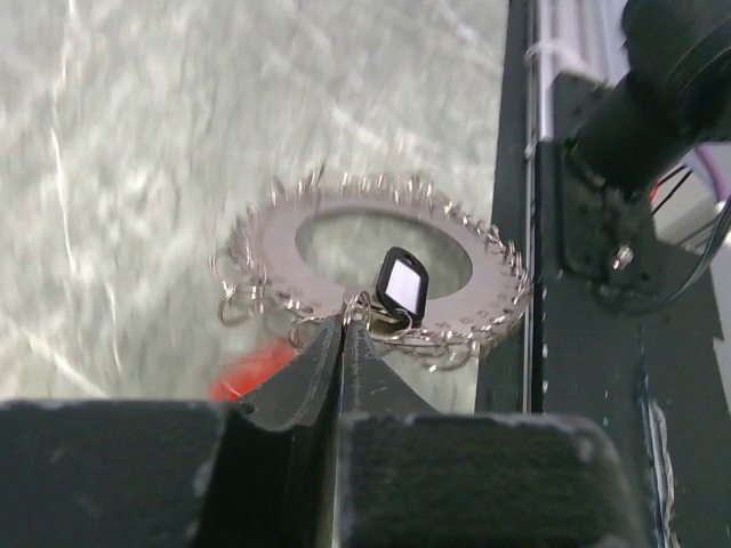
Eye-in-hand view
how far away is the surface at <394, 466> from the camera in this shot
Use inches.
Roughly 1.2 in
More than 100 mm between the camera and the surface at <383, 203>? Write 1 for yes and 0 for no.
1
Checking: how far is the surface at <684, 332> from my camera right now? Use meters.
Roughly 0.272 m
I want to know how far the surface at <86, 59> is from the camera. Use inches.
Roughly 11.1 in
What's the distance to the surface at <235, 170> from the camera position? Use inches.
Roughly 10.5 in
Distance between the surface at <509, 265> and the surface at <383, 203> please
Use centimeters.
Roughly 8.0 cm
